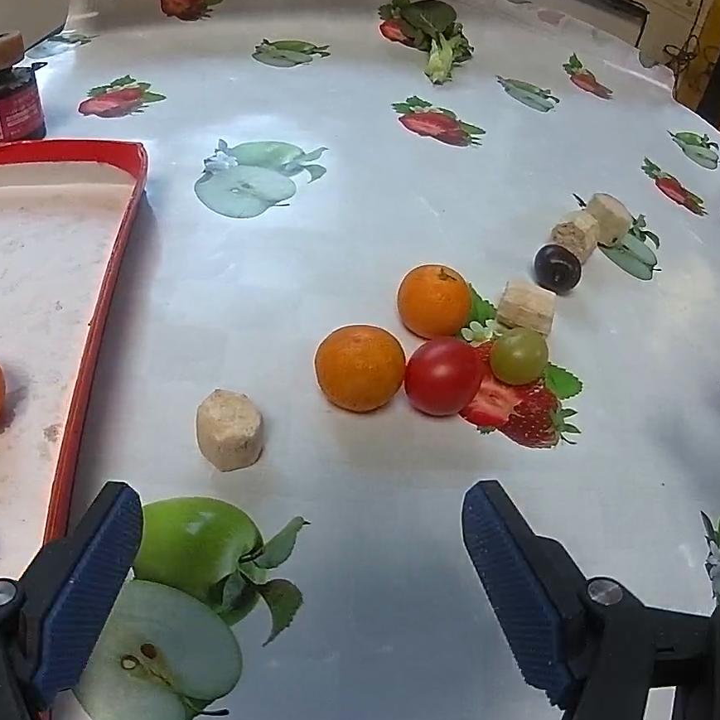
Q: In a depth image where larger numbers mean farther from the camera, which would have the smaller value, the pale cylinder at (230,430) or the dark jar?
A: the pale cylinder
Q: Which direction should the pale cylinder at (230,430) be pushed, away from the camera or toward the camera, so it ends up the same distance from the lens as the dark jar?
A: away from the camera
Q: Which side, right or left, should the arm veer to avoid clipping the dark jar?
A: right
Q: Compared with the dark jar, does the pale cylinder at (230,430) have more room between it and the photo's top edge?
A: yes
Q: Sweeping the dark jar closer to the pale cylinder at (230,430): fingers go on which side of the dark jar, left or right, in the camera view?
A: left
